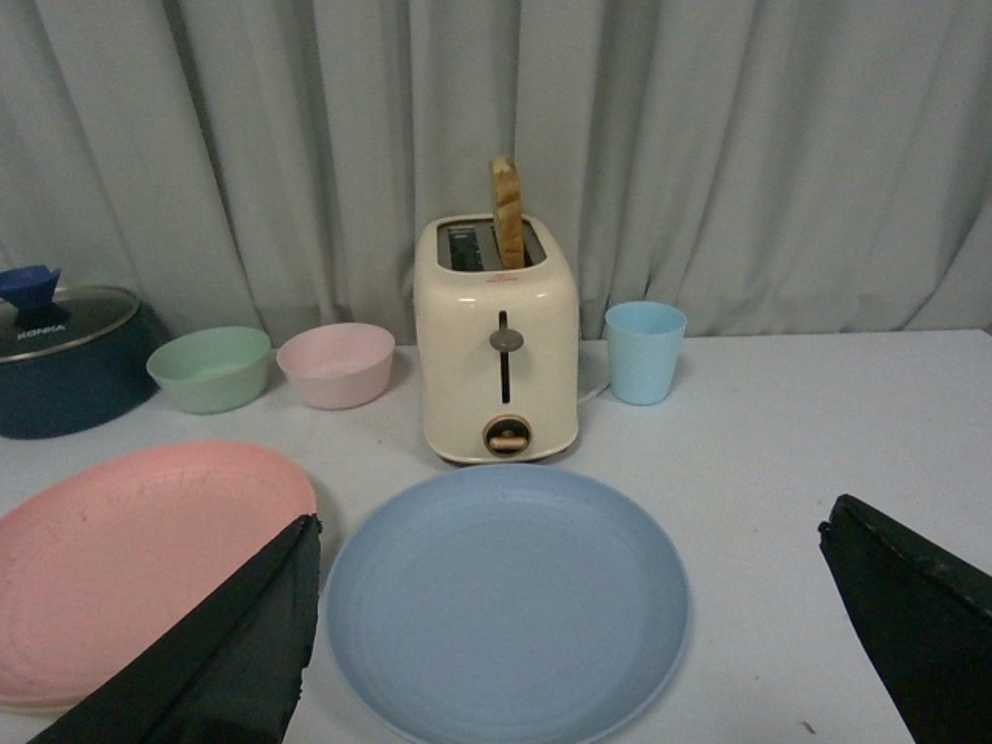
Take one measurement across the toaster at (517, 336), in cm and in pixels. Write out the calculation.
True span: about 12.5 cm
Edges: (417, 341), (577, 334)
Apparent span = sqrt((577 - 417)^2 + (341 - 334)^2) = 160 px
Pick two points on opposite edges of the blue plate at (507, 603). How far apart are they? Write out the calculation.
True span: about 22.1 cm
Edges: (327, 603), (688, 603)
Apparent span = 688 - 327 = 361 px
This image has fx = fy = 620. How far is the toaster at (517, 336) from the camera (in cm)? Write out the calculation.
Depth = focal length * true span / apparent span = 620 * 12.5 / 160 = 48.4 cm
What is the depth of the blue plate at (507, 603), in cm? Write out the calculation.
Depth = focal length * true span / apparent span = 620 * 22.1 / 361 = 38.0 cm
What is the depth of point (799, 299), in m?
0.693
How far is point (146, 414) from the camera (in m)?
0.614
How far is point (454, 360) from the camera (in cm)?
47.2
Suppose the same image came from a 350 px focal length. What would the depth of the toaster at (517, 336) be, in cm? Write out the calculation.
Depth = focal length * true span / apparent span = 350 * 12.5 / 160 = 27.3 cm
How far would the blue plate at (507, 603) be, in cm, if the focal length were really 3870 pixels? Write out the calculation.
Depth = focal length * true span / apparent span = 3870 * 22.1 / 361 = 236.9 cm
